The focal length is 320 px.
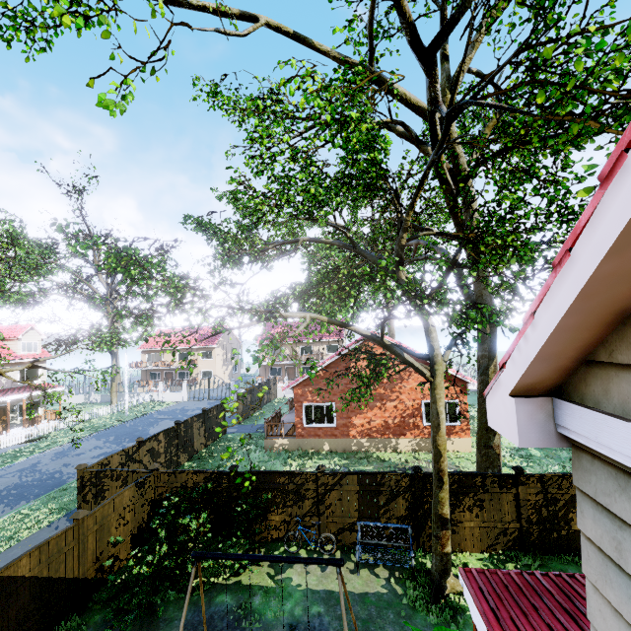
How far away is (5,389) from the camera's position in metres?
26.5

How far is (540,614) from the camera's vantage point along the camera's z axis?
3865 mm

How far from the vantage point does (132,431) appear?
2659cm

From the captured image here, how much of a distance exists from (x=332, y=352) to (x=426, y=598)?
39.3 m

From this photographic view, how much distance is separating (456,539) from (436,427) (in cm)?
428

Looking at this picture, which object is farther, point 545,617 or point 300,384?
point 300,384

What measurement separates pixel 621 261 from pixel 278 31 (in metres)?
15.2

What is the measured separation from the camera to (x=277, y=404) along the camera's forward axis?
33.4 meters

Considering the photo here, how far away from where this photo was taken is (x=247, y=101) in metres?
9.63

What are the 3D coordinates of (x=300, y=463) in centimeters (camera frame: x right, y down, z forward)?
(-83, 807, 1716)

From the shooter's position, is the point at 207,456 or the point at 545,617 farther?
the point at 207,456

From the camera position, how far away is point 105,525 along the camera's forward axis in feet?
30.0

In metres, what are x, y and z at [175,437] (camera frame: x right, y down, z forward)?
(-7.80, 6.81, 17.64)

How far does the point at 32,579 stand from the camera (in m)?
7.10

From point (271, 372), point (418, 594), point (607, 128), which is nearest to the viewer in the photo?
point (607, 128)

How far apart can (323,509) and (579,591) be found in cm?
739

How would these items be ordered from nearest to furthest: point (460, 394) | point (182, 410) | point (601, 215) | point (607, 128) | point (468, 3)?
point (601, 215)
point (607, 128)
point (468, 3)
point (460, 394)
point (182, 410)

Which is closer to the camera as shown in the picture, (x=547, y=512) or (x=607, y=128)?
(x=607, y=128)

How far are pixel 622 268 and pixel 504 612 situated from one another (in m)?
4.89

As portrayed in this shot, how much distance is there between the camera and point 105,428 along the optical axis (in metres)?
28.2

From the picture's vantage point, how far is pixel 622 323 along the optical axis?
145 cm

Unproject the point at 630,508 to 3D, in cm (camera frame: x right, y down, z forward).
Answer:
(147, 90, 147)

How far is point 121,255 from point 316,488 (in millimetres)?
8963
